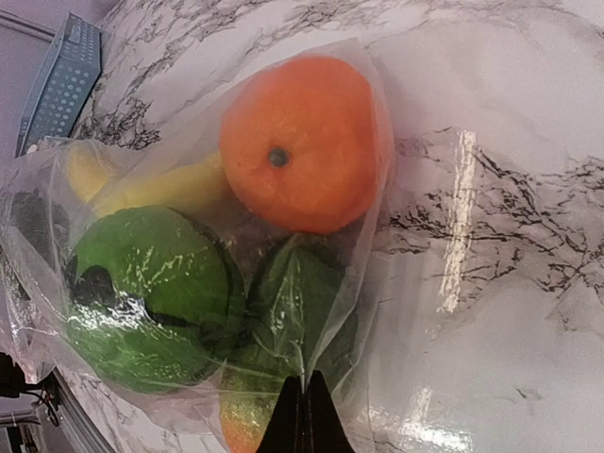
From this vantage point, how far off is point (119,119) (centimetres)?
34.3
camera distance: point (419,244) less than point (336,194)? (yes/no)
No.
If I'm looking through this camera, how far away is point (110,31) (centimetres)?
44.9
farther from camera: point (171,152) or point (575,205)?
point (171,152)
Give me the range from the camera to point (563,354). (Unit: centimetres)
9.8
